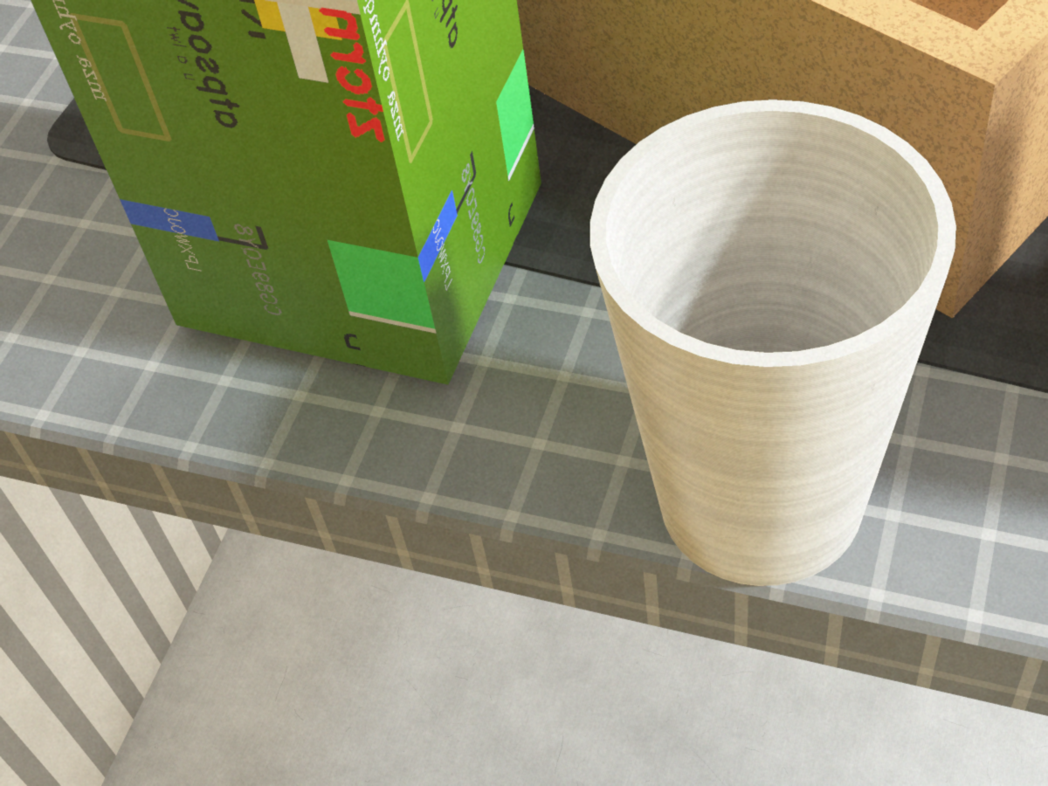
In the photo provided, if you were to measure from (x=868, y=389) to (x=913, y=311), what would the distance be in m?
0.018

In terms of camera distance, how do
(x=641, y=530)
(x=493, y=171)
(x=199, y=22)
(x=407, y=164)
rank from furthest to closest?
(x=493, y=171), (x=641, y=530), (x=407, y=164), (x=199, y=22)

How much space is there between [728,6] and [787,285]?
74mm

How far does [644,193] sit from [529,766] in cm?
93.3

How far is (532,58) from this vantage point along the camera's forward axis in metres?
0.431

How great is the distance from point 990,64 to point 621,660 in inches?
37.10

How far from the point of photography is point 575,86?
0.425 meters

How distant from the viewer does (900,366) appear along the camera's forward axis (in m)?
0.276

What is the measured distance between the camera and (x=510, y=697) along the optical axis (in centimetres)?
121.0

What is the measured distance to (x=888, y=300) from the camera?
1.008 feet

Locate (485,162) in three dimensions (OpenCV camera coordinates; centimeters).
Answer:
(-0.9, -5.5, 37.0)

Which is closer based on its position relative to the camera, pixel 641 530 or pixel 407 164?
pixel 407 164

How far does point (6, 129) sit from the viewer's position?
456 mm

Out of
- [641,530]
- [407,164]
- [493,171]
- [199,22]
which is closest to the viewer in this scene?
[199,22]

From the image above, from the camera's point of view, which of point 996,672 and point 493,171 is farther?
point 493,171

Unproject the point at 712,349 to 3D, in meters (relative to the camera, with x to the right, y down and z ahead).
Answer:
(0.032, -0.007, 0.263)

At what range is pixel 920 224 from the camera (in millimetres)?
285

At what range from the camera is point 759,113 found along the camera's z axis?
0.297 meters

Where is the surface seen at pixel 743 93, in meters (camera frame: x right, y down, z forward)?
(0.054, -0.073, 0.375)

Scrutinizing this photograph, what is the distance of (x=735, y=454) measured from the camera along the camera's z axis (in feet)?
0.945

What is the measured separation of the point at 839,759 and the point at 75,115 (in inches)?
34.05

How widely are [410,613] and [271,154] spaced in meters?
0.965
